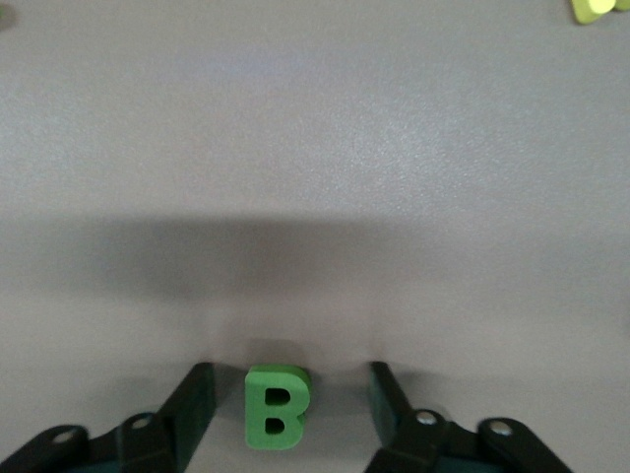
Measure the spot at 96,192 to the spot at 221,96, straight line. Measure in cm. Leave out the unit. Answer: 6
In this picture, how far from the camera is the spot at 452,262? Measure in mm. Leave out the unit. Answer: 145
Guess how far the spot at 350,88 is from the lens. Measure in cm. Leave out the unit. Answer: 14
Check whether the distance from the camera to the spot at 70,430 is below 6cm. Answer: no
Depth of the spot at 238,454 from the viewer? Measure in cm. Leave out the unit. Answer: 15
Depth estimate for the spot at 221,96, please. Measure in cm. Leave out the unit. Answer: 14
